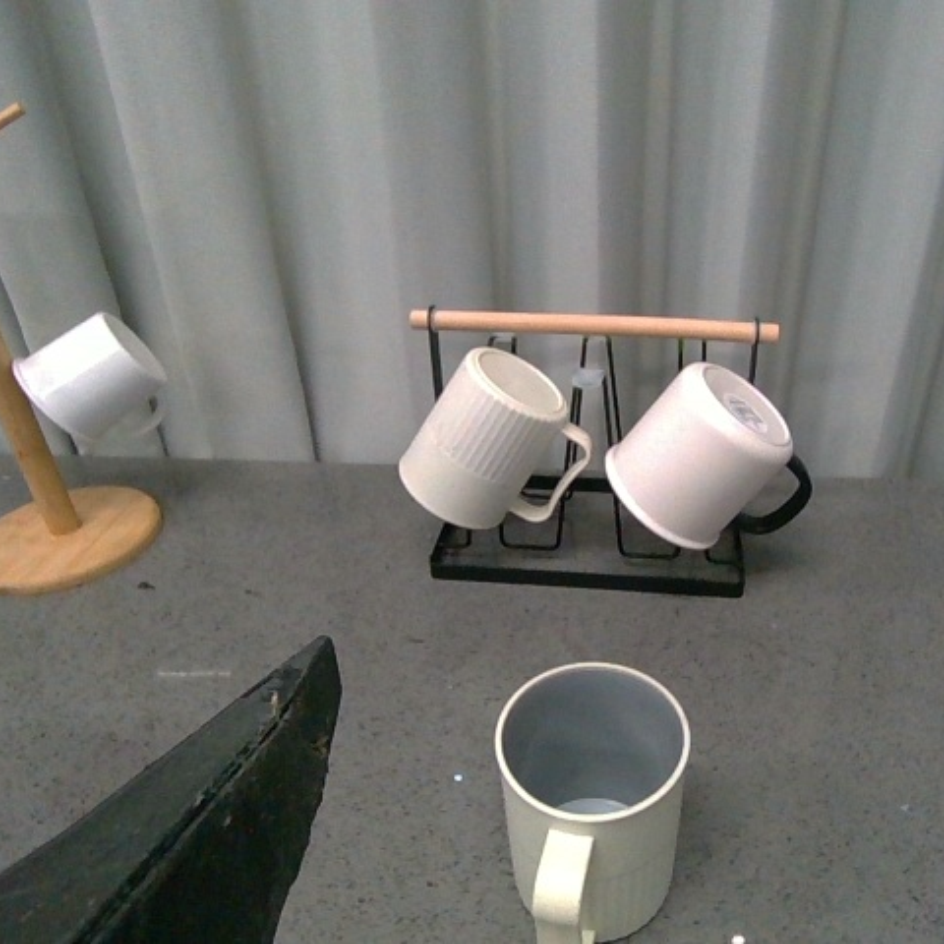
Can you tell me the distance from the gripper's fingers to the cup at (590, 738)?
(a) 55.0 cm
(b) 30.3 cm
(c) 16.7 cm
(d) 99.8 cm
Answer: (b) 30.3 cm
